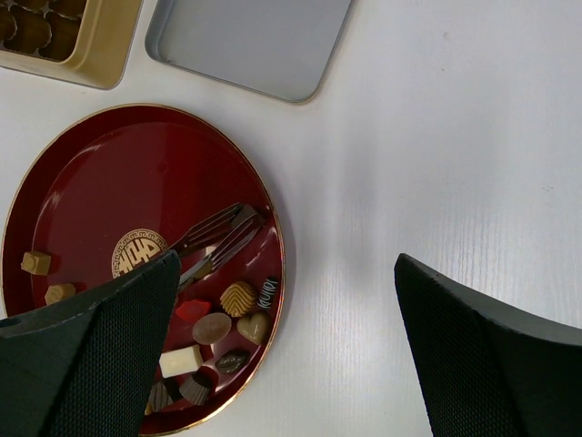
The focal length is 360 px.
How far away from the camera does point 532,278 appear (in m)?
0.27

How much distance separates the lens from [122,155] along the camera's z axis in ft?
1.17

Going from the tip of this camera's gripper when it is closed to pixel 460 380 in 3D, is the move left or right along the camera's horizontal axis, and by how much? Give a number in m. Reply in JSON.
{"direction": "right", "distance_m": 0.047}

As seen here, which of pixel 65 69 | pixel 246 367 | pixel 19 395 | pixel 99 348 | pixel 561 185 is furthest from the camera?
pixel 65 69

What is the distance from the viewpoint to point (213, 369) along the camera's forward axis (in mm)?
319

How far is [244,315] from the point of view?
30.8 cm

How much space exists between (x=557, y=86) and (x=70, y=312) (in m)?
0.34

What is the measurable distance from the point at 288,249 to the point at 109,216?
189 millimetres

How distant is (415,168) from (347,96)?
0.09 meters

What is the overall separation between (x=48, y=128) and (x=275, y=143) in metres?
0.26

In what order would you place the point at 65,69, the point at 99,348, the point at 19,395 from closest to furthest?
1. the point at 19,395
2. the point at 99,348
3. the point at 65,69

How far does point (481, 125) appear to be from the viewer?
28.1 cm

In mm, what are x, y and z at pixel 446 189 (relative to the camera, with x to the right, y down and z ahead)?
(124, -23, 285)

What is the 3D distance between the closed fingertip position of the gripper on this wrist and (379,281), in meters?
0.17

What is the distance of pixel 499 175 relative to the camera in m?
0.28

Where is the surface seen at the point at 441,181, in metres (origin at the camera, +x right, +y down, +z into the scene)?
(0.120, -0.029, 0.286)

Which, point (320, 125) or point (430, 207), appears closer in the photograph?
point (430, 207)

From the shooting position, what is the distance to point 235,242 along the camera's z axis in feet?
1.03

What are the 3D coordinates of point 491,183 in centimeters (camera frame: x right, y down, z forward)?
(15.6, -2.7, 27.7)

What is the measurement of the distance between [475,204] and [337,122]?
0.428 feet

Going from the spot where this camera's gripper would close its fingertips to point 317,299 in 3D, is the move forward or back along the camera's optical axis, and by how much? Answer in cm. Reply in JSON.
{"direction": "forward", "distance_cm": 15.7}

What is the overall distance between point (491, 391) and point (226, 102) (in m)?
0.32

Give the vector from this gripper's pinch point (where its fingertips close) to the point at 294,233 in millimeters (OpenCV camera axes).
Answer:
(4, -4, 165)

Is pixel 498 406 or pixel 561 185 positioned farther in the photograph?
pixel 561 185

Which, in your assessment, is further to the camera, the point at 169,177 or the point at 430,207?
the point at 169,177

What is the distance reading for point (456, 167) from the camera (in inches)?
11.18

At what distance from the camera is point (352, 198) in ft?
0.99
